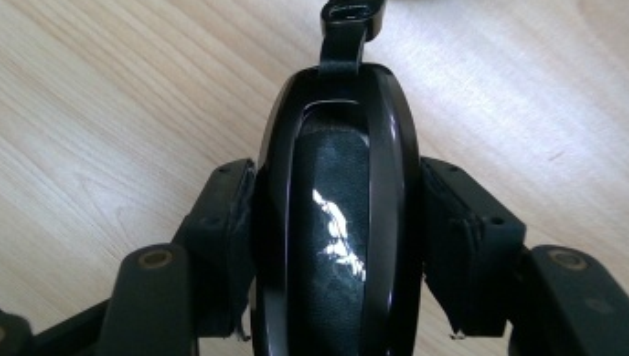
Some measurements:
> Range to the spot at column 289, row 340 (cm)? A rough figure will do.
About 8 centimetres.
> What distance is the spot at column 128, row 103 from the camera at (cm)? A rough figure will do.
About 22 centimetres.
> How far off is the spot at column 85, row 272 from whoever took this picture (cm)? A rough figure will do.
About 23 centimetres.
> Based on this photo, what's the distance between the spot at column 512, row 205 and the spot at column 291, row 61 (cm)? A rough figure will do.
About 14 centimetres.
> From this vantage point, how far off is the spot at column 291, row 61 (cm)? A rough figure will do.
About 21 centimetres.
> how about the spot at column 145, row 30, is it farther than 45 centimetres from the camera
No.
